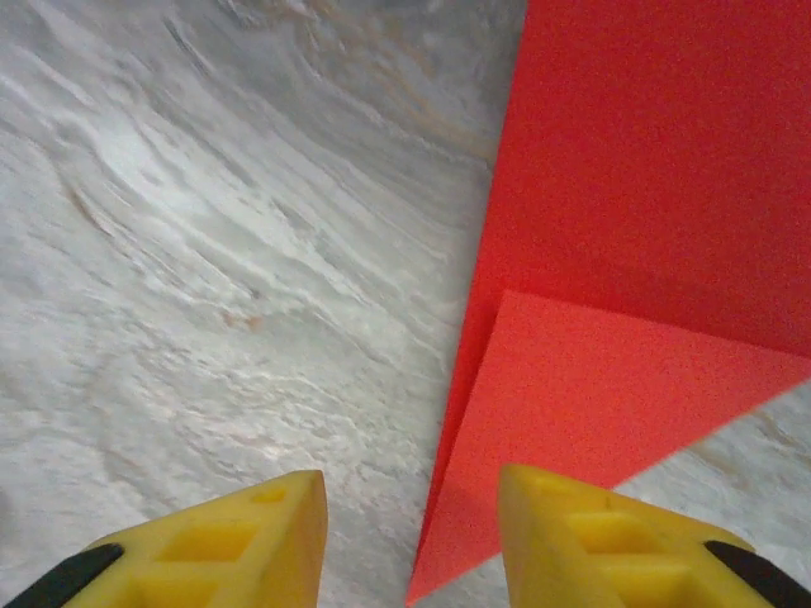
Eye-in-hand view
Prompt: Compute the distance along the gripper's forward axis from the finger tips to the red paper sheet at <651, 195>.
Response: About 61 mm along the axis.

Prompt: need to line up on the red paper sheet at <651, 195>, how much each way
Response: Adjust 64 mm right and 42 mm up.

